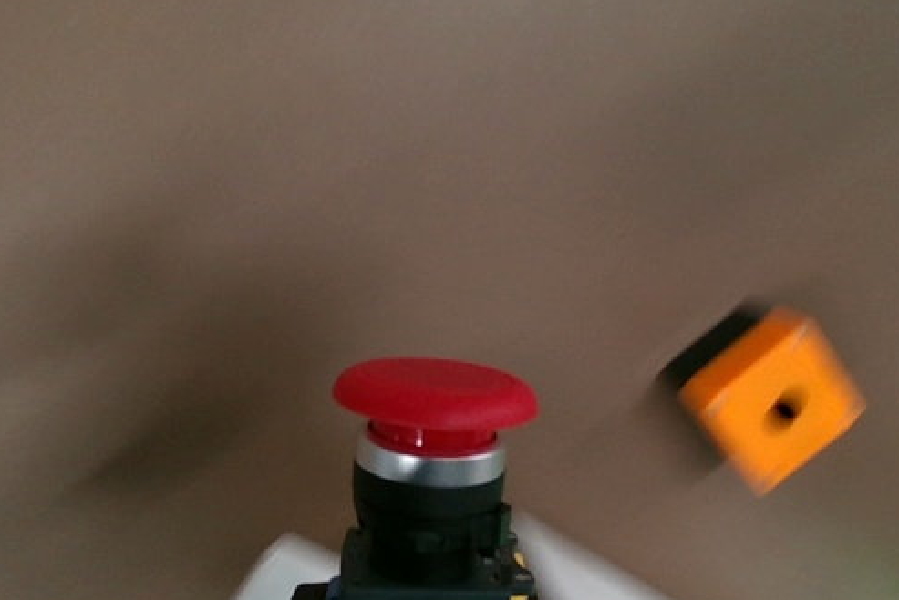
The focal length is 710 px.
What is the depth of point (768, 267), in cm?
45.0
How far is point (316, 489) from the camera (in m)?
0.448
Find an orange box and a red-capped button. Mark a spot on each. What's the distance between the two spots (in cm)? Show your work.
Orange box: pixel (775, 396), depth ≈ 41.2 cm
Red-capped button: pixel (427, 405), depth ≈ 12.5 cm
Gap in the image plane ≈ 19.0 cm
Depth gap = 41.2 − 12.5 = 28.7 cm
Total distance = √(gap in the image plane² + depth gap²) = √(19.0² + 28.7²) = 34.4 cm
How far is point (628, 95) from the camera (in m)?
0.403
